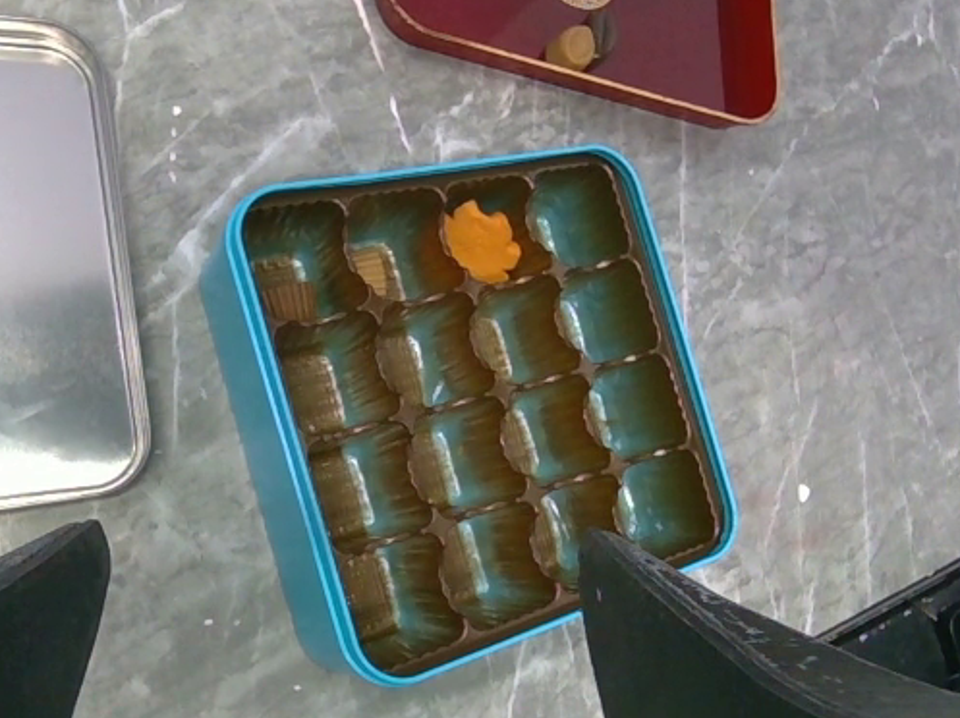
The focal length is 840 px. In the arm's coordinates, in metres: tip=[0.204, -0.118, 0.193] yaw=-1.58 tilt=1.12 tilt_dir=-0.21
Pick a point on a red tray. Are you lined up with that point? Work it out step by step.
Red tray: pixel (690, 62)
Where the gripper would land, going straight down: (168, 580)
Offset right in the picture ~ 0.264 m
Offset up in the picture ~ 0.290 m
Picture right, in the arm's axes = (cos(yaw), sin(yaw)) = (cos(-1.58), sin(-1.58)) = (-0.009, -1.000)
Picture up, in the arm's axes = (-sin(yaw), cos(yaw)) = (1.000, -0.009)
Move = offset right * picture right + offset up * picture up = 0.264 * (-0.009, -1.000) + 0.290 * (1.000, -0.009) = (0.288, -0.267) m
Goal = tip + move = (0.204, -0.118) + (0.288, -0.267) = (0.492, -0.385) m
Distance to move = sqrt(0.288**2 + (-0.267)**2) = 0.393 m
Lined up (within 0.02 m)? 0.393 >= 0.02, so no
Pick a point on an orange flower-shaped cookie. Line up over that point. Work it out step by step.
Orange flower-shaped cookie: pixel (480, 240)
Where the gripper would land, going straight down: (168, 580)
Offset right in the picture ~ 0.114 m
Offset up in the picture ~ 0.143 m
Picture right, in the arm's axes = (cos(yaw), sin(yaw)) = (cos(-1.58), sin(-1.58)) = (-0.009, -1.000)
Picture up, in the arm's axes = (-sin(yaw), cos(yaw)) = (1.000, -0.009)
Move = offset right * picture right + offset up * picture up = 0.114 * (-0.009, -1.000) + 0.143 * (1.000, -0.009) = (0.142, -0.115) m
Goal = tip + move = (0.204, -0.118) + (0.142, -0.115) = (0.346, -0.233) m
Distance to move = sqrt(0.142**2 + (-0.115)**2) = 0.183 m
Lined up before the move (within 0.02 m)? 0.183 >= 0.02, so no
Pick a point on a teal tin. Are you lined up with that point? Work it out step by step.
Teal tin: pixel (468, 394)
Where the gripper would land, going straight down: (168, 580)
Offset right in the picture ~ 0.115 m
Offset up in the picture ~ 0.080 m
Picture right, in the arm's axes = (cos(yaw), sin(yaw)) = (cos(-1.58), sin(-1.58)) = (-0.009, -1.000)
Picture up, in the arm's axes = (-sin(yaw), cos(yaw)) = (1.000, -0.009)
Move = offset right * picture right + offset up * picture up = 0.115 * (-0.009, -1.000) + 0.080 * (1.000, -0.009) = (0.079, -0.116) m
Goal = tip + move = (0.204, -0.118) + (0.079, -0.116) = (0.283, -0.234) m
Distance to move = sqrt(0.079**2 + (-0.116)**2) = 0.140 m
Lined up (within 0.02 m)? 0.140 >= 0.02, so no
